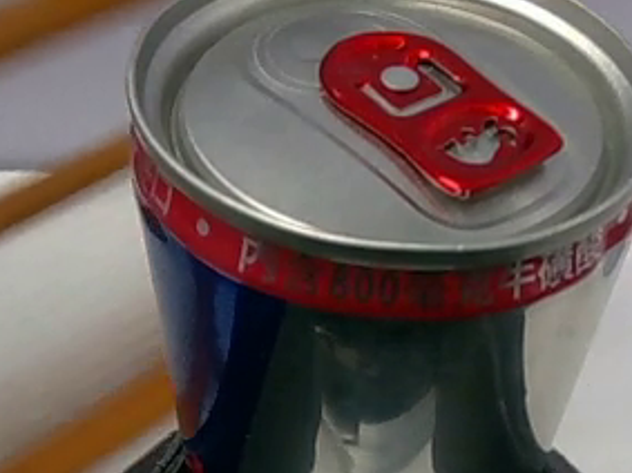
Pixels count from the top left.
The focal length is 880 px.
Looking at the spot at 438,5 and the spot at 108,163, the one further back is the spot at 108,163.
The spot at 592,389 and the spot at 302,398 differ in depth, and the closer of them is the spot at 302,398.
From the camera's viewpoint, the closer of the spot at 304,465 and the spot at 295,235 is the spot at 295,235.
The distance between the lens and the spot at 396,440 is 0.086 m.
